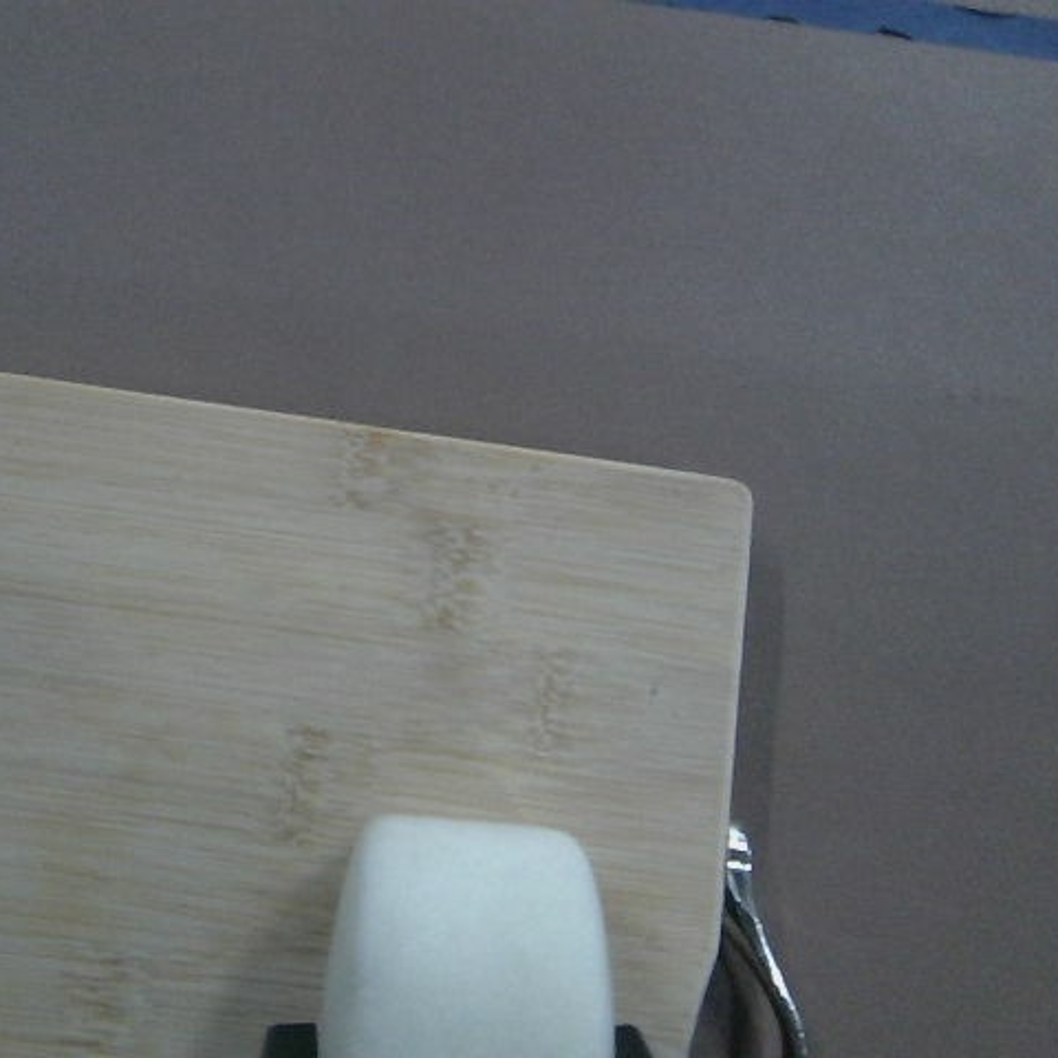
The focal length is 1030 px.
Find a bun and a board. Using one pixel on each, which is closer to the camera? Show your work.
Bun: pixel (463, 935), depth ~ 13.6 cm
Board: pixel (117, 662), depth ~ 17.3 cm
Comparison: 13.6 < 17.3
Closer: bun
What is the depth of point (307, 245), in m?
0.204
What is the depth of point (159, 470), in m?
0.180
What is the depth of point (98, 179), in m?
0.205
